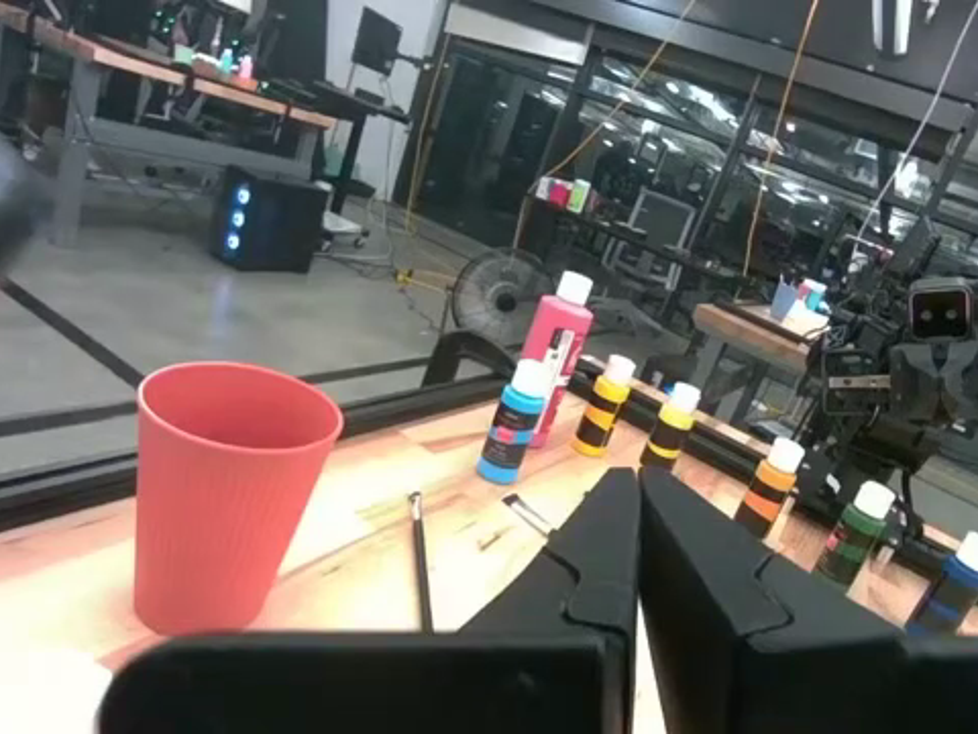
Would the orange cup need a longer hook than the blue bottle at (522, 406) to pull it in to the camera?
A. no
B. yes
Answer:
A
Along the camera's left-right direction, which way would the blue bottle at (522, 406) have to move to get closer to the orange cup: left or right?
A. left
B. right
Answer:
A
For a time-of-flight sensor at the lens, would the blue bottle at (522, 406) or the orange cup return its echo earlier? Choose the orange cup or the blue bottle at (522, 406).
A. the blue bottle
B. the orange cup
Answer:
B
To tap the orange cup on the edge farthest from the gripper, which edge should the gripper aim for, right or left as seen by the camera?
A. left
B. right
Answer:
A
